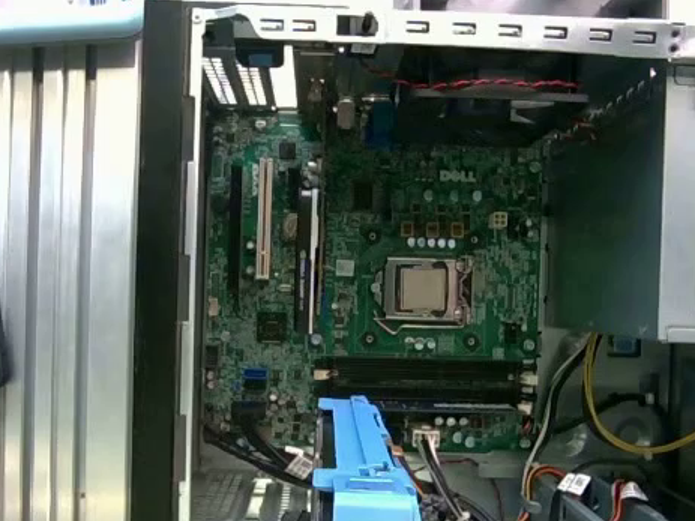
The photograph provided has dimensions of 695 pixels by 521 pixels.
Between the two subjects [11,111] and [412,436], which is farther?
[11,111]

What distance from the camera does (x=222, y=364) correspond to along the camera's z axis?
0.423 m

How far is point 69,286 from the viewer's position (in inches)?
17.25

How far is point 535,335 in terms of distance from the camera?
441 mm

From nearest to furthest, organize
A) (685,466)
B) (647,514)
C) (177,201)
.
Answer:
(177,201) < (647,514) < (685,466)

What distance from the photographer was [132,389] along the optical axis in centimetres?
26.8

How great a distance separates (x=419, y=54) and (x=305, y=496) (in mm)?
272

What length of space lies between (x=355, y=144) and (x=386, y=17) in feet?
0.517

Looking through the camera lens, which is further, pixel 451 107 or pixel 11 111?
pixel 11 111

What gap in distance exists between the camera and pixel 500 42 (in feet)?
0.951

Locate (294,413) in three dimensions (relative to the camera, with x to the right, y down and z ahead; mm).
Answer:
(-39, 112, 425)

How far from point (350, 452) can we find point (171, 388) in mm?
123

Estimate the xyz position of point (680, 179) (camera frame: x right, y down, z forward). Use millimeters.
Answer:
(168, -40, 307)

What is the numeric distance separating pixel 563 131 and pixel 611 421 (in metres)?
0.218

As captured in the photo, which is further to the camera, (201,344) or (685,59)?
(201,344)

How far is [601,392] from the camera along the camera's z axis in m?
0.450

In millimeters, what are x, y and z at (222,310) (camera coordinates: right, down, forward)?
(-91, 36, 427)

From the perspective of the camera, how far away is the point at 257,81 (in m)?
0.381

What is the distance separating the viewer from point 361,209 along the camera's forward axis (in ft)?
1.435

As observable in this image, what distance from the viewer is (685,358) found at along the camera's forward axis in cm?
44.2

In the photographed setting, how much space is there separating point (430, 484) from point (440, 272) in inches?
5.83

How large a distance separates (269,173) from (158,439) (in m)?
0.215

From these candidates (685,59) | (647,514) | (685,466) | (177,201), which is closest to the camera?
(177,201)
